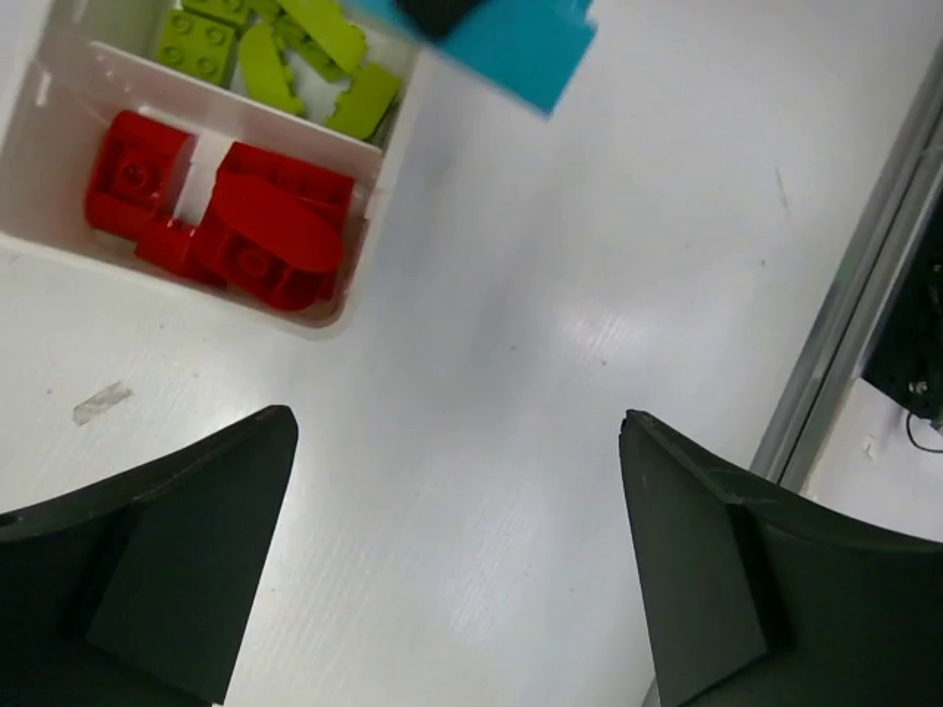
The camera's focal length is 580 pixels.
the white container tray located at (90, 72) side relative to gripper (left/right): left
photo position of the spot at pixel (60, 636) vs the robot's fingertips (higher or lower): lower
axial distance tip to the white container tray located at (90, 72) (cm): 16.9
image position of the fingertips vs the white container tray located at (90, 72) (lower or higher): lower
